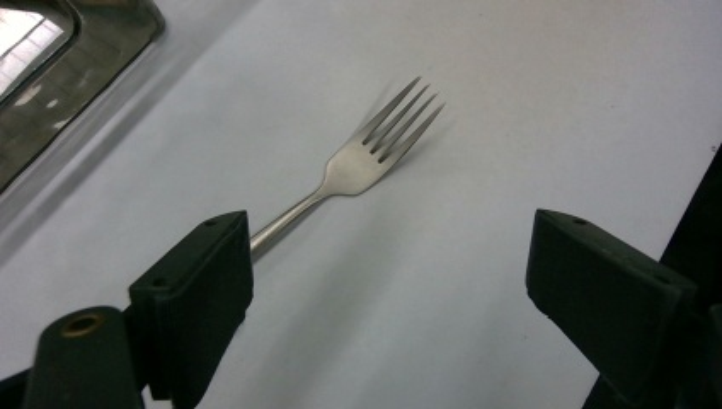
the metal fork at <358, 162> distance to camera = 17.7 centimetres.
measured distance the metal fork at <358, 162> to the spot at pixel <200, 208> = 7.6 centimetres.
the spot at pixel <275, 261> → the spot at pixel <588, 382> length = 14.7 centimetres.
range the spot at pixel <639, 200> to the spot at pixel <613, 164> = 2.1 centimetres.
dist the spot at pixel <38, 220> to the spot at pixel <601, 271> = 21.4 centimetres.
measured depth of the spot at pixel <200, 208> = 17.0 centimetres.
